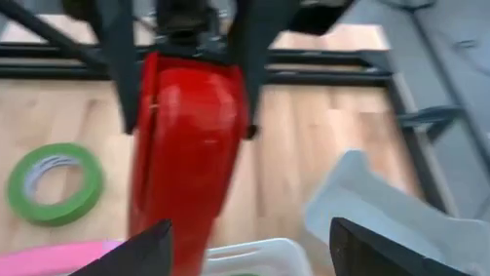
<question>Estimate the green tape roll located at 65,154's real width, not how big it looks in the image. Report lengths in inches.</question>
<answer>roughly 5in</answer>
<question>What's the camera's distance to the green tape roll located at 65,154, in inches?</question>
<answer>18in from the camera.</answer>
